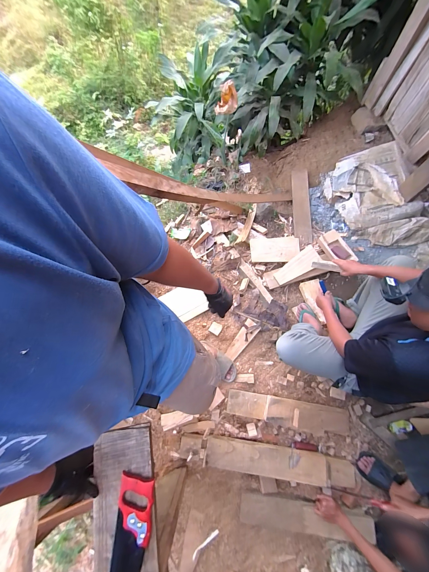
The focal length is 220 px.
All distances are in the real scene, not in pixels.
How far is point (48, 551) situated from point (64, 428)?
2.04 m

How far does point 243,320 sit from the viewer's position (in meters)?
1.35

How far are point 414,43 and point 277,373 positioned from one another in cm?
224.3

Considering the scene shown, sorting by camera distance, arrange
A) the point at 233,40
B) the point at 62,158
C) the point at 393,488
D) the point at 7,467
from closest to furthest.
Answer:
the point at 62,158 < the point at 7,467 < the point at 393,488 < the point at 233,40

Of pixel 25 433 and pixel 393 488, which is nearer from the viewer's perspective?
pixel 25 433

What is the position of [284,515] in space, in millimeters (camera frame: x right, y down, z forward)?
(328, 1072, 1007)

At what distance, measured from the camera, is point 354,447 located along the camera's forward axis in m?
1.12

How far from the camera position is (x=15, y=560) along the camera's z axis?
21.37 inches

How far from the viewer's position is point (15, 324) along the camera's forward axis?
0.14 m

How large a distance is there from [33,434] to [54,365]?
0.08 meters

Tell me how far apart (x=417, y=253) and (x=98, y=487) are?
1.84 m

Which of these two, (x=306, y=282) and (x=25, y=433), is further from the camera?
(x=306, y=282)

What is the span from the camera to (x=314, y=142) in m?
1.83

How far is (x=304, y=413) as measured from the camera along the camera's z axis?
1.02 metres

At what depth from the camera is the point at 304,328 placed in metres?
1.16

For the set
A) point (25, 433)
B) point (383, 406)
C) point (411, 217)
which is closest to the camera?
point (25, 433)

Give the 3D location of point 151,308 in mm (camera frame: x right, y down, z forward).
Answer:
(-118, 42, 406)

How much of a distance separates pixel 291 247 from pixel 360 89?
146.3 centimetres

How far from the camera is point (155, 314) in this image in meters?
0.41

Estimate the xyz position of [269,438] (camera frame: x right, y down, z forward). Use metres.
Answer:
(0.288, 0.801, 1.136)

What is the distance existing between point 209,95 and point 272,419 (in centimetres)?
285.8

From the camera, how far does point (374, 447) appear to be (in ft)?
3.72

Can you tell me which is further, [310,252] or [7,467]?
[310,252]
